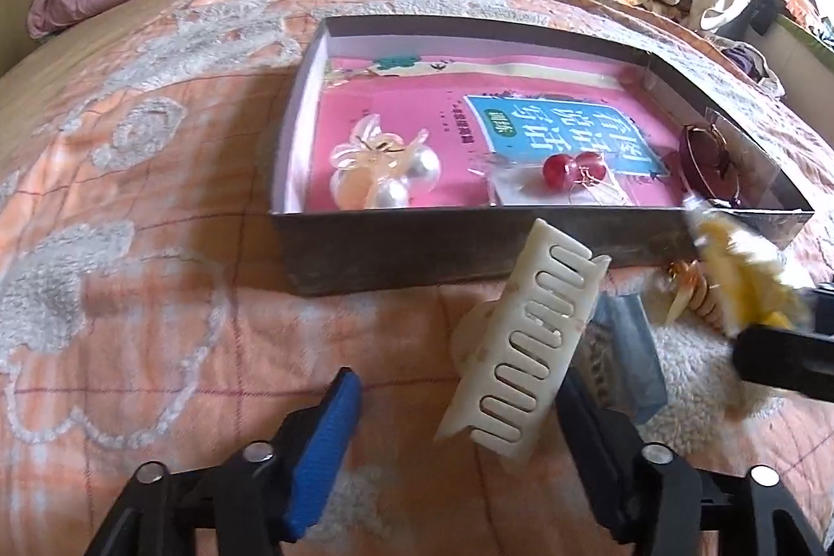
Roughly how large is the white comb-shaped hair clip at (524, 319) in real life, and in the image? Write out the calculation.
Actual size ≈ 6.4 cm
Opposite edges: (471, 440), (563, 231)
Size in the image = √((563 - 471)² + (440 - 231)²) = 228 px
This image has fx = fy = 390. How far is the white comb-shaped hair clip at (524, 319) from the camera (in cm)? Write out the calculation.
Distance from the camera = focal length × actual size / size in the image = 390 × 6.4 / 228 = 10.9 cm
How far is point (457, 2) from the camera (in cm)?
42.2
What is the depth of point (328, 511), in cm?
10.0
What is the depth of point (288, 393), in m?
0.117
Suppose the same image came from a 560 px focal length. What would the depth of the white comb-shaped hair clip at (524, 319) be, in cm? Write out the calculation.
Distance from the camera = focal length × actual size / size in the image = 560 × 6.4 / 228 = 15.7 cm
